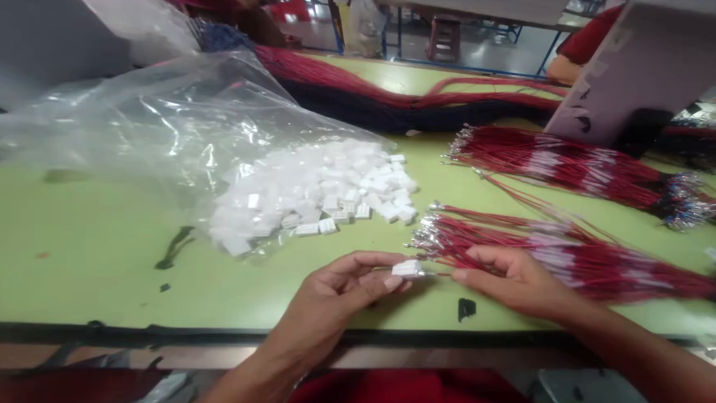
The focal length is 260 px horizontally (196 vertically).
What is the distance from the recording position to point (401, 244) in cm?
37.5

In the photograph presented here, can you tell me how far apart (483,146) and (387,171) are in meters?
0.207

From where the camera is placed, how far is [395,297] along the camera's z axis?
1.095 feet

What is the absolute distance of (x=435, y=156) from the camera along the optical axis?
484mm

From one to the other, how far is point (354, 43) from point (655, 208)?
227.3 cm

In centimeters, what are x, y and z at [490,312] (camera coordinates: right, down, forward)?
(15.5, 17.7, 29.4)

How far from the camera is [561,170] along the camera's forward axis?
15.01 inches

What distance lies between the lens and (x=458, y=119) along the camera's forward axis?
529mm

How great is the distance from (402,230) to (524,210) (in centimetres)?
20.8

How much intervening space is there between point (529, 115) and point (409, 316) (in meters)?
0.600

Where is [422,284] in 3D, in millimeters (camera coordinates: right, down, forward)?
(81, 139, 336)

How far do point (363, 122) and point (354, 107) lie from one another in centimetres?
5.2

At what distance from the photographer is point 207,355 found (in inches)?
13.73

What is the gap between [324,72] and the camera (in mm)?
760

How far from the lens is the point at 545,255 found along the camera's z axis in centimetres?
28.5

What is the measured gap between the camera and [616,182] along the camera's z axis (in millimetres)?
340

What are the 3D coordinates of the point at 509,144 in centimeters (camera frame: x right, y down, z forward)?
(29.3, -14.9, 44.2)

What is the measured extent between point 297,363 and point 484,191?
0.356 m
